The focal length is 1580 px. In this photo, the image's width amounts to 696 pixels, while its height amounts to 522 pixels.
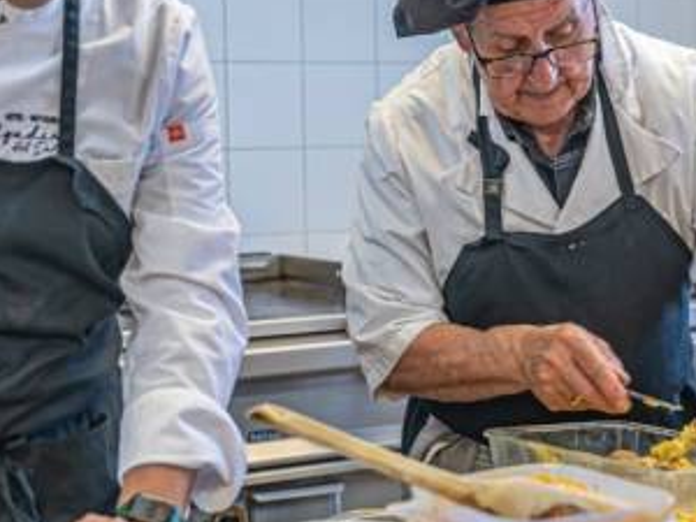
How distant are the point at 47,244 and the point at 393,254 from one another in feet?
2.18

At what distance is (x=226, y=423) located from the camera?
1.80 meters

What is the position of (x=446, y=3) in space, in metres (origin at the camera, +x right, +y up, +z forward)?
(0.13, 0.34, 2.09)

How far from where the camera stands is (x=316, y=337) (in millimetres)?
3303

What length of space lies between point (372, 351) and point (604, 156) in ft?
1.42

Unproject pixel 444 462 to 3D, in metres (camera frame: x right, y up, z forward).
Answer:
(0.14, -0.29, 2.28)

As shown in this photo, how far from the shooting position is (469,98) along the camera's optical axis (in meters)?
2.30

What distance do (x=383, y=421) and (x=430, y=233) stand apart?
119 cm

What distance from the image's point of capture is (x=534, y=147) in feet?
7.50

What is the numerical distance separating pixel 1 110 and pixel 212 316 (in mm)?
347

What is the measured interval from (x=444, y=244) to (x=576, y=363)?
0.39 meters

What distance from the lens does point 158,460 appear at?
174cm

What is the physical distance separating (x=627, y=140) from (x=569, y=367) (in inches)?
17.4

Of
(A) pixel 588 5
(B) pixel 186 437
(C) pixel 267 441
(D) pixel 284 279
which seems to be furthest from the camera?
(D) pixel 284 279

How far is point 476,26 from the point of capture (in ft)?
7.02

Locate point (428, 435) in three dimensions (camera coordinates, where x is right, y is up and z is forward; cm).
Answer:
(12, -26, 234)

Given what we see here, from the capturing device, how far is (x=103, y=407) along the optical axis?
194 cm

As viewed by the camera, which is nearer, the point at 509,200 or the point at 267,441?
the point at 509,200

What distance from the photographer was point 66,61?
5.89ft

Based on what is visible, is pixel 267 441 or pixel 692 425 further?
pixel 267 441

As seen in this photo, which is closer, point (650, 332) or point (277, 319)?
point (650, 332)

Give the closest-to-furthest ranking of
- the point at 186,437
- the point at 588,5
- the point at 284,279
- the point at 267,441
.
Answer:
1. the point at 186,437
2. the point at 588,5
3. the point at 267,441
4. the point at 284,279

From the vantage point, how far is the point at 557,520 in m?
1.26
